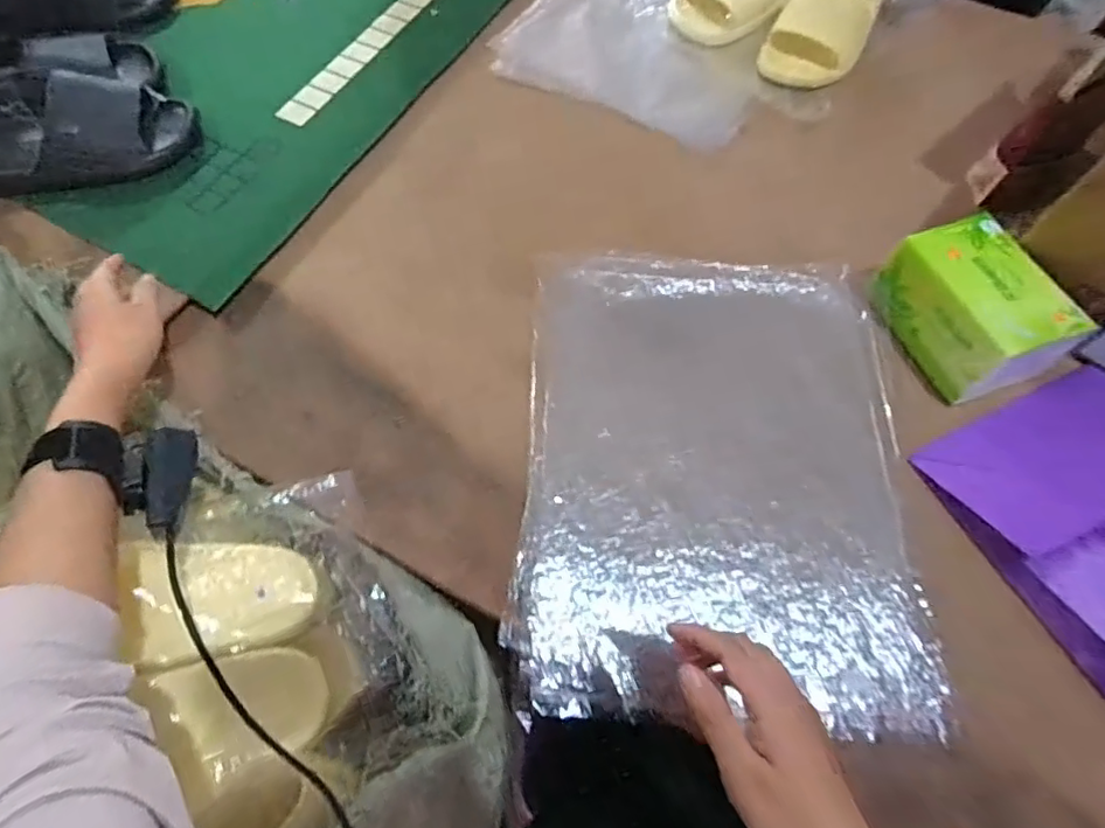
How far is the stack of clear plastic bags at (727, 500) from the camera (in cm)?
53.9
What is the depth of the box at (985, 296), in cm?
57.3
